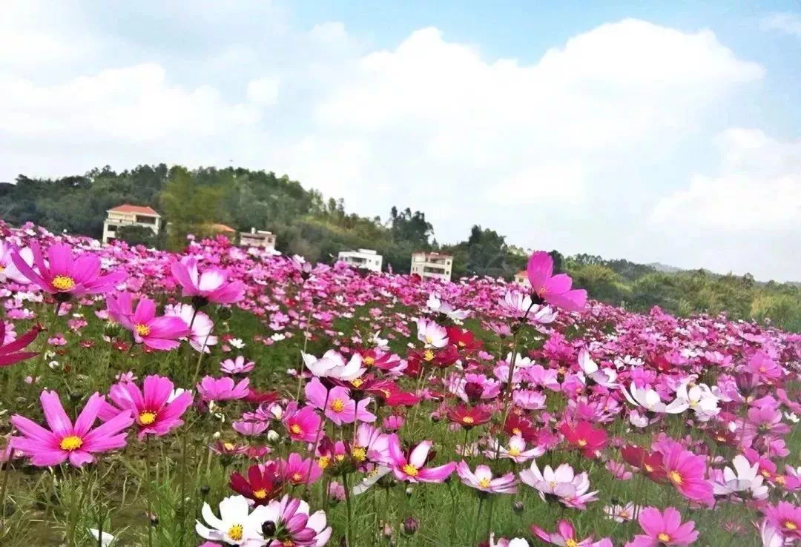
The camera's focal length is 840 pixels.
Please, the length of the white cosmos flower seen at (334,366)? That's around 2.7 inches.
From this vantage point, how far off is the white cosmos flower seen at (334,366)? It's about 36.2 inches away.
